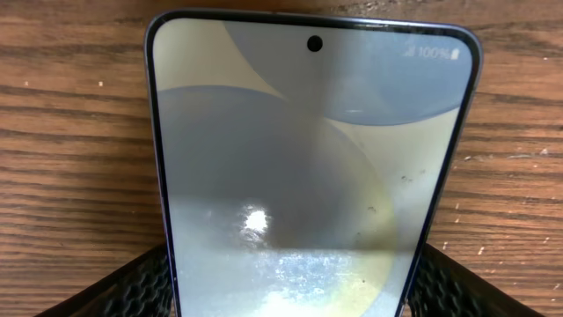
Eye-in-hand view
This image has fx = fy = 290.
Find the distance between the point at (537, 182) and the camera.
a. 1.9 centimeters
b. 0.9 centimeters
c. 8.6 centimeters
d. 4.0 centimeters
c. 8.6 centimeters
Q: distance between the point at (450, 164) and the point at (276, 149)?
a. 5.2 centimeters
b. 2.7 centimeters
a. 5.2 centimeters
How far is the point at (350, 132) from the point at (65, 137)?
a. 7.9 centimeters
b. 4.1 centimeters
a. 7.9 centimeters
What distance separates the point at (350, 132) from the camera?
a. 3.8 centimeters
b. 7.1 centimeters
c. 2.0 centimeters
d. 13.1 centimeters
b. 7.1 centimeters
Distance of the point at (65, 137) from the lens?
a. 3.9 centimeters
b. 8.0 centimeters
b. 8.0 centimeters
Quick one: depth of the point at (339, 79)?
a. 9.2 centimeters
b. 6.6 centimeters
b. 6.6 centimeters
